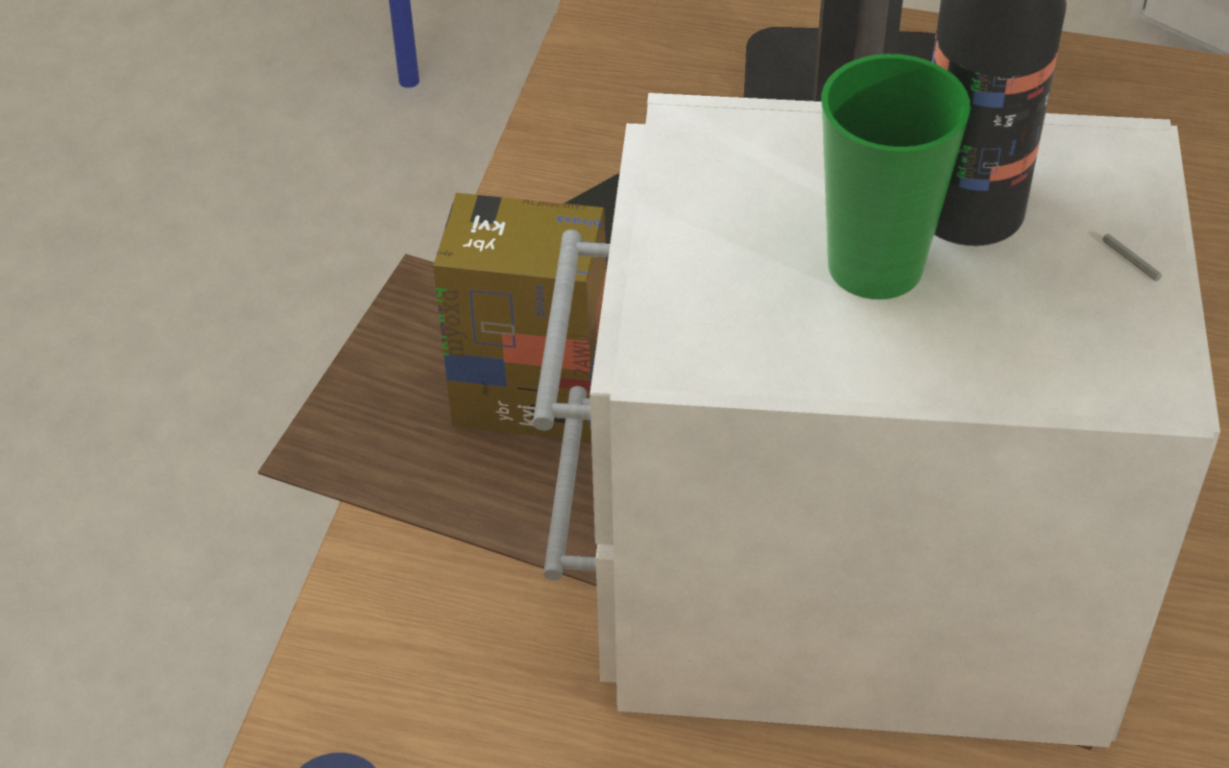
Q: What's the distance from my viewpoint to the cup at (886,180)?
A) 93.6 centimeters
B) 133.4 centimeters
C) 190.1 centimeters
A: A
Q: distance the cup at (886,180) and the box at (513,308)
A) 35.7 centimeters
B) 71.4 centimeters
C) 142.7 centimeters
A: A
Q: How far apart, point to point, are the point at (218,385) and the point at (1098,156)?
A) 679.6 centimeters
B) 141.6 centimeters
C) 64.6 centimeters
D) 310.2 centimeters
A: B
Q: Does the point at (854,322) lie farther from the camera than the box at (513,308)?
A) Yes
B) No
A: B
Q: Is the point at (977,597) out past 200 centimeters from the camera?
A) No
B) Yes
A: A
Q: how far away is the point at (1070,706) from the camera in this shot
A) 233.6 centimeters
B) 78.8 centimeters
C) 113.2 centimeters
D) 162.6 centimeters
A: C
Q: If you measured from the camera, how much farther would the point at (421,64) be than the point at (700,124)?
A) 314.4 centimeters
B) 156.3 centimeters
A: B
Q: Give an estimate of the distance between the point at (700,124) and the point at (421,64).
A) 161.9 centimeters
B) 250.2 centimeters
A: A
